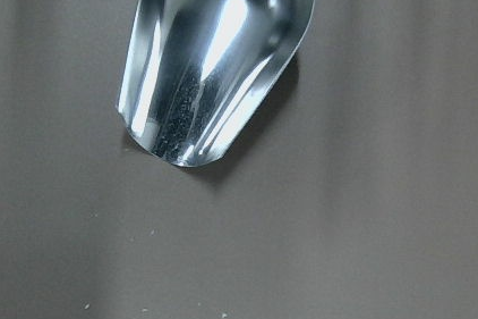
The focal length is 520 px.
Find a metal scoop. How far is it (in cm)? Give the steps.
Position in the image: (220, 28)
Edge pixels: (131, 42), (281, 72)
Apparent size = √((281 − 131)² + (72 − 42)²) = 153 px
Actual size ≈ 9.0 cm
Depth = focal length × actual size ÷ apparent size = 520 × 9.0 ÷ 153 = 30.6 cm
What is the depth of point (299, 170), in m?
0.34
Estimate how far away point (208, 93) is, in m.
0.31
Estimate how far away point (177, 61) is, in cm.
30.9
